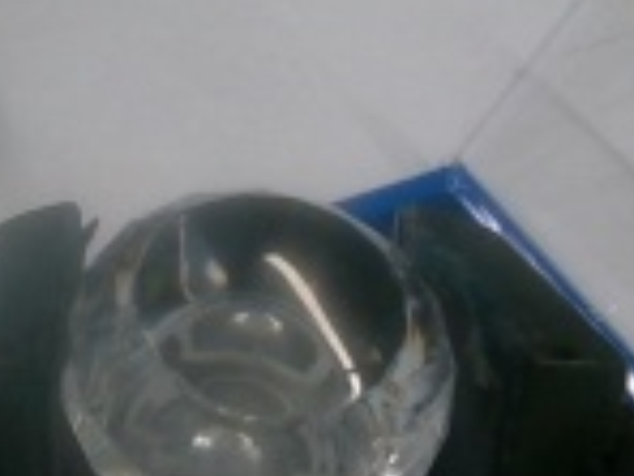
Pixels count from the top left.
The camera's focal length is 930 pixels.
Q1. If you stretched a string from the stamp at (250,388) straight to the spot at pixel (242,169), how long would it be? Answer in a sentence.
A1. It's about 23.4cm.

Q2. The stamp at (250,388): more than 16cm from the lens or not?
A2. no

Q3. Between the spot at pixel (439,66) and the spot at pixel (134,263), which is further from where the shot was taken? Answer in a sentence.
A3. The spot at pixel (439,66) is further.

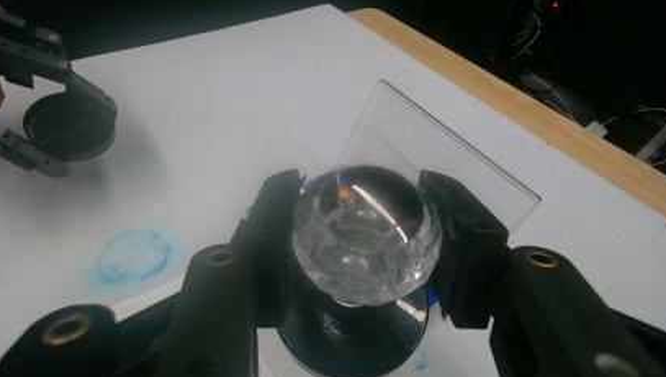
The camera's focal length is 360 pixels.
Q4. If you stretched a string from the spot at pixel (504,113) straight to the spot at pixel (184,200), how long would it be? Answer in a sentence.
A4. It's about 37.8cm.

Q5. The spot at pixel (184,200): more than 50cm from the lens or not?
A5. no

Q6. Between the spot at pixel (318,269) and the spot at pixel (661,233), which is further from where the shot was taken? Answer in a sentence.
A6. The spot at pixel (661,233) is further.

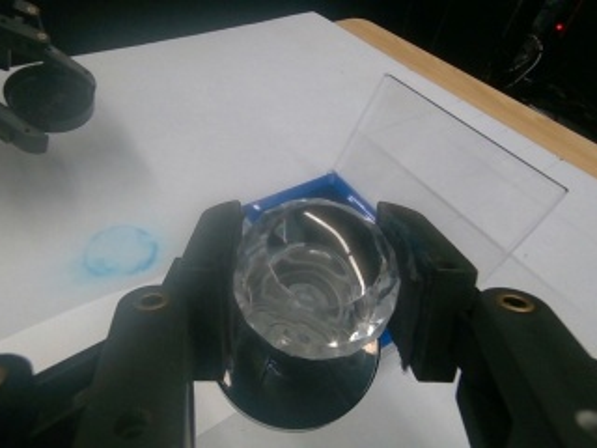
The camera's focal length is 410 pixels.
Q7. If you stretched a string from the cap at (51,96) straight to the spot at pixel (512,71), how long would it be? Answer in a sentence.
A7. It's about 189.8cm.

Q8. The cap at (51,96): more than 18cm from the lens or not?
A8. yes

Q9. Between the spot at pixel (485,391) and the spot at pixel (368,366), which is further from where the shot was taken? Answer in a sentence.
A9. The spot at pixel (368,366) is further.

